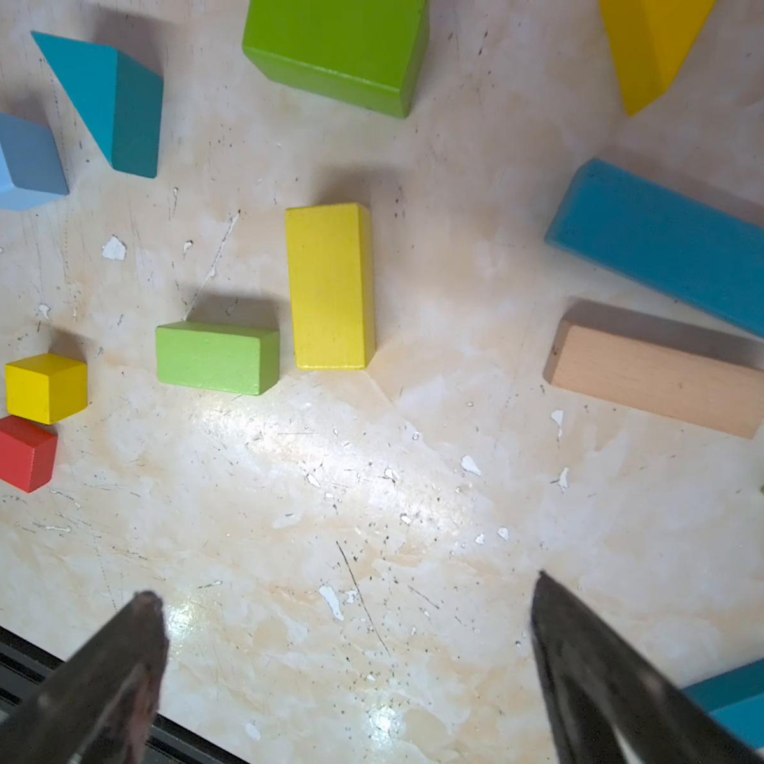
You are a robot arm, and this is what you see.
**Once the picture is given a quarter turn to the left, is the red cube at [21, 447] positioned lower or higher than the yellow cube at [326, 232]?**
lower

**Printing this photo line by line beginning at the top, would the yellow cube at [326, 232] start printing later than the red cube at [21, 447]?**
no

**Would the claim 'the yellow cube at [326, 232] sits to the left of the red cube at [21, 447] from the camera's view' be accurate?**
no

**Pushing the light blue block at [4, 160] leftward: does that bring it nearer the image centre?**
no

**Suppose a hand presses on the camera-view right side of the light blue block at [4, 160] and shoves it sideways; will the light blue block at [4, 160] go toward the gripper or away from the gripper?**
away from the gripper

